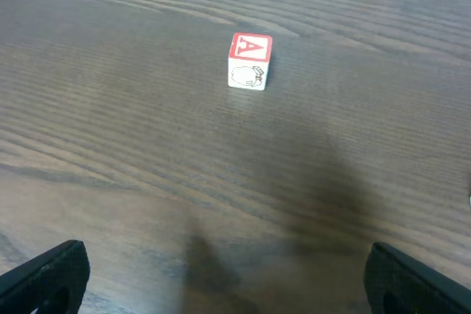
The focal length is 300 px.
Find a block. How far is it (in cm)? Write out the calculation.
Position in the image: (250, 55)
Edges: (245, 87), (252, 34)
Size in the image = √((252 − 245)² + (87 − 34)²) = 53 px
Real size ≈ 4.1 cm
Depth = focal length × real size / size in the image = 300 × 4.1 / 53 = 23.2 cm
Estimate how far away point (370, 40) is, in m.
0.275
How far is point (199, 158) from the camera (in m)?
0.214
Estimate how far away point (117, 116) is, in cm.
23.4
